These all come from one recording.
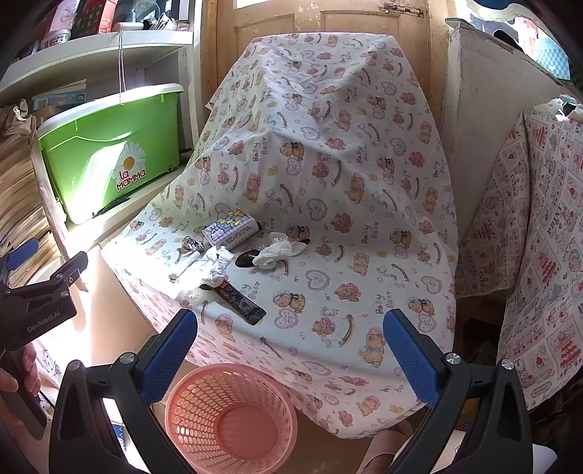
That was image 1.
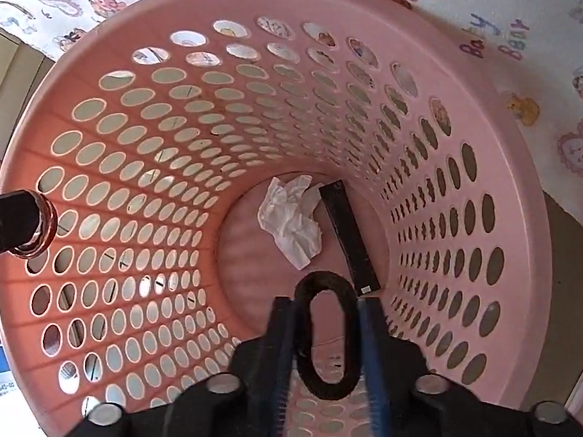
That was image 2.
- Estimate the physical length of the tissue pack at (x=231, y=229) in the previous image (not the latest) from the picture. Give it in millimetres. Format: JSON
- {"result_mm": 74}
